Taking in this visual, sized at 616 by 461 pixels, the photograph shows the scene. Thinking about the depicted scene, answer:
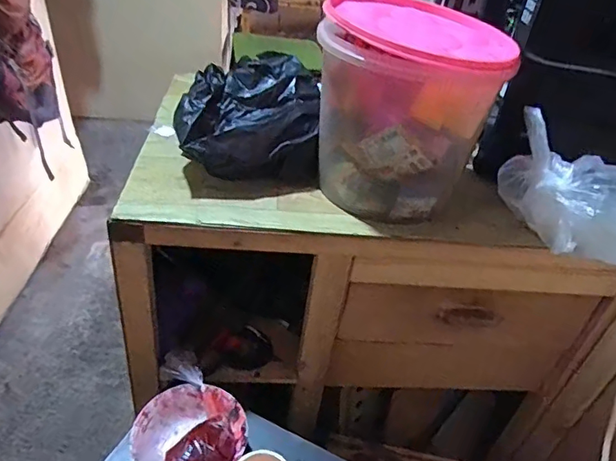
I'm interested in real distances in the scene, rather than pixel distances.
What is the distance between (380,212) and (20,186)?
1583 mm

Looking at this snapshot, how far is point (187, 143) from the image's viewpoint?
708 mm

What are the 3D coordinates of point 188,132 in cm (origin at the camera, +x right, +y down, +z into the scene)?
(-17.0, -13.9, 71.1)

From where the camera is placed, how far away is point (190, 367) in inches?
29.53

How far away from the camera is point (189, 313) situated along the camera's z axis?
0.859 meters

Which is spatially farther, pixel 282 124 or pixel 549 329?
pixel 549 329

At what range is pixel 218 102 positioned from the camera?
0.739 m

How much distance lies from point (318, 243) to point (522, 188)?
0.920ft

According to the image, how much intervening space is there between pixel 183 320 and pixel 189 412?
165 millimetres

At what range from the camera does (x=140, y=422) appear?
0.708 meters

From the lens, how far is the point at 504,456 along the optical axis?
1083 mm

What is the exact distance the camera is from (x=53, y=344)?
1.750m

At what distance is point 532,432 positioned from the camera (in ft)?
3.312

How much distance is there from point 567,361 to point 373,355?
34.6 cm

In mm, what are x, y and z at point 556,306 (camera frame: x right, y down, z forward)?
(397, 122, 812)

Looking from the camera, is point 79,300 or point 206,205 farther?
point 79,300

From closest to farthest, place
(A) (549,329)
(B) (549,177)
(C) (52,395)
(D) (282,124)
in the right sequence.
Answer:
(B) (549,177)
(D) (282,124)
(A) (549,329)
(C) (52,395)

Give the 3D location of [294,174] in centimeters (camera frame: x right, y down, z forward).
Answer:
(-2.1, -8.7, 77.2)

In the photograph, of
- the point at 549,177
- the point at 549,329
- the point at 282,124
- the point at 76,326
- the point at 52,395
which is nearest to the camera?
the point at 549,177

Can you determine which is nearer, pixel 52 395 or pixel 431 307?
pixel 431 307

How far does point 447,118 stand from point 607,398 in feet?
1.852

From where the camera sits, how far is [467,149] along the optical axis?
0.677 m

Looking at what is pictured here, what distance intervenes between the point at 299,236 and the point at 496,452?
2.527 ft
